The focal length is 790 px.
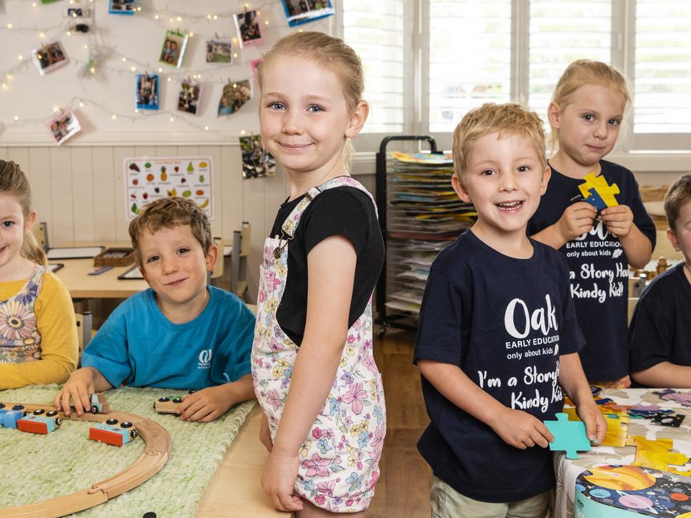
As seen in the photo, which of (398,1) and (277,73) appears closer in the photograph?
(277,73)

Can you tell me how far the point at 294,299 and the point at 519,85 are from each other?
376 centimetres

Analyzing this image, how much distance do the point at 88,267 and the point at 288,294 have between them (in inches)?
90.5

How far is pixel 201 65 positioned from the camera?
400 centimetres

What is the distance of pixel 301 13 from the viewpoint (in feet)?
13.1

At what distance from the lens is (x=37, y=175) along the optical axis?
4055mm

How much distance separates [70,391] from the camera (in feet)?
4.34

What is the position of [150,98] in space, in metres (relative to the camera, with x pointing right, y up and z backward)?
(-0.99, 0.81, -4.00)

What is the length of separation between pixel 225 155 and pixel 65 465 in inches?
123

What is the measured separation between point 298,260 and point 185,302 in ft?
1.79

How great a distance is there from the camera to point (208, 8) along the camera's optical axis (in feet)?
13.0

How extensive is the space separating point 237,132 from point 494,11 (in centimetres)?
164

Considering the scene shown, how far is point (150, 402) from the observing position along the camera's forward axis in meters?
1.39

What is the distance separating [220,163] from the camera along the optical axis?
408 centimetres

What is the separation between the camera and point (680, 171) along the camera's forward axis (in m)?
4.45

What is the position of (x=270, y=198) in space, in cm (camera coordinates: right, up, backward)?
(-39, 32, -413)

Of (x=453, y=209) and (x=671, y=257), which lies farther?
(x=453, y=209)

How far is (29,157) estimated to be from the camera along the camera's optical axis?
13.2 ft

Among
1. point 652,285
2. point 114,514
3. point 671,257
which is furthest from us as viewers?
point 671,257

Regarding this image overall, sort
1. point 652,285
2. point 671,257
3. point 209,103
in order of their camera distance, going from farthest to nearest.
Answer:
point 209,103
point 671,257
point 652,285

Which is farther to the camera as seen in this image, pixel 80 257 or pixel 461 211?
pixel 461 211

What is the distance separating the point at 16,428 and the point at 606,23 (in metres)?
4.10

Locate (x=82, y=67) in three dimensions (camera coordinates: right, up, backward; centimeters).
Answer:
(-133, 97, -396)
